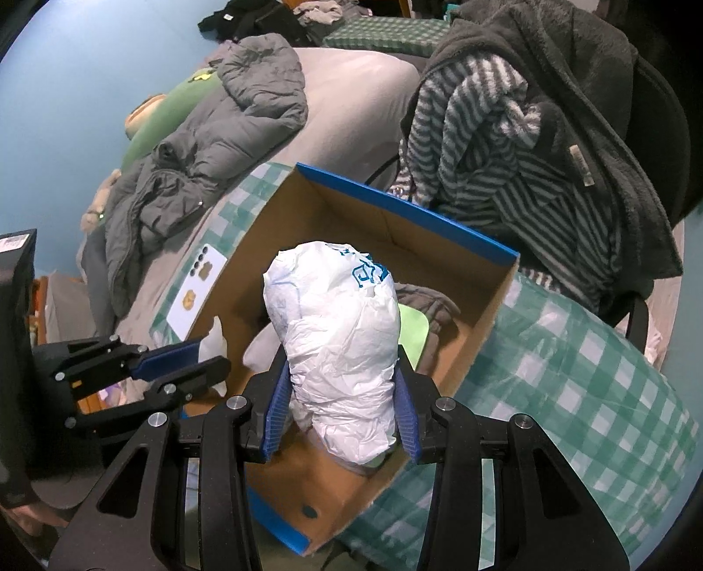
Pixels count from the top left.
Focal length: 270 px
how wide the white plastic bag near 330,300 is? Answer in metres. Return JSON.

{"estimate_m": 0.046}

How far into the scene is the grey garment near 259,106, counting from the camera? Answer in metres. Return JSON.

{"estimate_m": 0.700}

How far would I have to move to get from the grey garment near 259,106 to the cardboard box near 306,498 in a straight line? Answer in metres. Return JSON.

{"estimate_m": 0.954}

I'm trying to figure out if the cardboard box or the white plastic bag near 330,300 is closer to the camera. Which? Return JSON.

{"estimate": "white plastic bag"}

